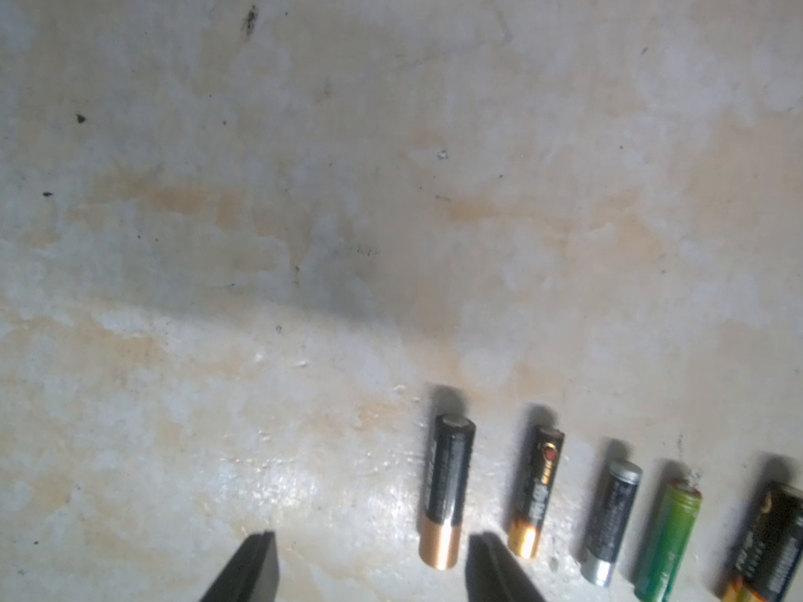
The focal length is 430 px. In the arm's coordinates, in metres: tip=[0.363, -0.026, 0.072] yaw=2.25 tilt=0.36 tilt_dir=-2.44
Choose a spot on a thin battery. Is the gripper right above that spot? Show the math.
Thin battery: at (606, 531)
Where the gripper would land: (384, 443)
Error right in the picture ≈ 0.077 m
Error up in the picture ≈ -0.026 m
Picture right, in the arm's axes = (cos(yaw), sin(yaw)) = (cos(2.25), sin(2.25)) = (-0.628, 0.778)
Picture up, in the arm's axes = (-sin(yaw), cos(yaw)) = (-0.778, -0.628)
Move = error right × picture right + error up × picture up = 0.077 × (-0.628, 0.778) + (-0.026) × (-0.778, -0.628) = (-0.028, 0.076) m
Goal = tip + move = (0.363, -0.026) + (-0.028, 0.076) = (0.335, 0.050) m
Length of the move = √((-0.028)² + 0.076²) = 0.081 m
Lined up (within 0.02 m)? 0.081 ≥ 0.02, so no
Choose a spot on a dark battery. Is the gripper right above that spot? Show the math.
Dark battery: at (774, 542)
Where the gripper would land: (384, 443)
Error right in the picture ≈ 0.132 m
Error up in the picture ≈ -0.028 m
Picture right, in the arm's axes = (cos(yaw), sin(yaw)) = (cos(2.25), sin(2.25)) = (-0.628, 0.778)
Picture up, in the arm's axes = (-sin(yaw), cos(yaw)) = (-0.778, -0.628)
Move = error right × picture right + error up × picture up = 0.132 × (-0.628, 0.778) + (-0.028) × (-0.778, -0.628) = (-0.061, 0.120) m
Goal = tip + move = (0.363, -0.026) + (-0.061, 0.120) = (0.302, 0.094) m
Length of the move = √((-0.061)² + 0.120²) = 0.135 m
Lined up (within 0.02 m)? 0.135 ≥ 0.02, so no
